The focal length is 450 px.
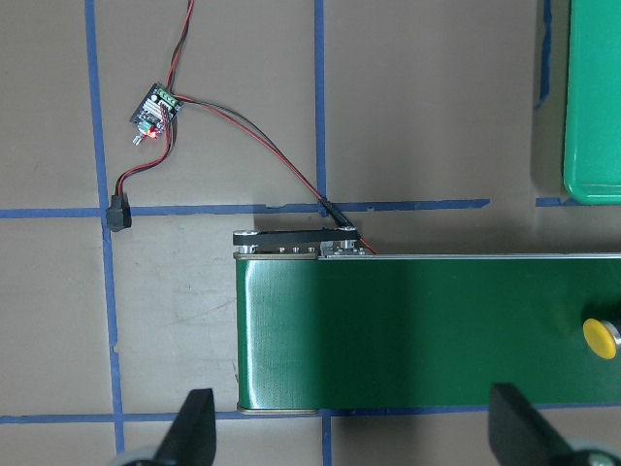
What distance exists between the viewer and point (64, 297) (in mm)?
507

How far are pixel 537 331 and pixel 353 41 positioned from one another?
35.1 cm

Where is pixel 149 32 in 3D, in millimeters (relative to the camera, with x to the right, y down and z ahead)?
(-173, -214, 475)

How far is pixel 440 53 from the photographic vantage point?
0.483m

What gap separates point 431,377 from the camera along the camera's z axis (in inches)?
17.46

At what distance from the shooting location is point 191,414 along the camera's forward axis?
12.7 cm

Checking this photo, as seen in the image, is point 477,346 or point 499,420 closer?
point 499,420

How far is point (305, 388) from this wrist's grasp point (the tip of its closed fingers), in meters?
0.298

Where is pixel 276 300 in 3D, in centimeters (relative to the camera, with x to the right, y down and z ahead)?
(-3.6, 6.3, 43.4)

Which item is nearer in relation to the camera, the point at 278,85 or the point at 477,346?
the point at 477,346

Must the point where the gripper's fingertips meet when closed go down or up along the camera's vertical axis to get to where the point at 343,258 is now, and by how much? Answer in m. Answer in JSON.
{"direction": "up", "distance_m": 0.035}

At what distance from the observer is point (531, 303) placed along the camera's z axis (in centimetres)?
43.8

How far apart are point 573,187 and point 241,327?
0.375m

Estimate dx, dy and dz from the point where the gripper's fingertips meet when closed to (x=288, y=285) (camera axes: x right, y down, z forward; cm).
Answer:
(-3.6, -0.8, 27.3)

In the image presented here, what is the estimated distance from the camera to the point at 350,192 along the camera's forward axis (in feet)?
1.633

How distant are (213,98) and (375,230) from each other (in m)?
0.227

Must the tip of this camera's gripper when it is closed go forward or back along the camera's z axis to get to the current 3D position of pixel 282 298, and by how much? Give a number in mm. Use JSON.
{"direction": "forward", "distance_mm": 274}

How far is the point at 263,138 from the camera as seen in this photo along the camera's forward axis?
0.490 meters

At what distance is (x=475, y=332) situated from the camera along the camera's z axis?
0.440m

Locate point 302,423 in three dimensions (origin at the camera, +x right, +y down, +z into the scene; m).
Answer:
(-0.013, 0.221, 0.527)

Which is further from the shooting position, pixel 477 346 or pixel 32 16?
pixel 32 16

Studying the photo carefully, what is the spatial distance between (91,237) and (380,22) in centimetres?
39.2

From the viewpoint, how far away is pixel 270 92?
0.484 meters

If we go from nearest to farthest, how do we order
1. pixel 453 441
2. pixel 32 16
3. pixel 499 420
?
pixel 499 420, pixel 32 16, pixel 453 441

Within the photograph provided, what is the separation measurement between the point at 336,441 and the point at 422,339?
185 millimetres

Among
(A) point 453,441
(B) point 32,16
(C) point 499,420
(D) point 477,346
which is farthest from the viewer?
(A) point 453,441

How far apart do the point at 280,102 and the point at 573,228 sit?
0.356 m
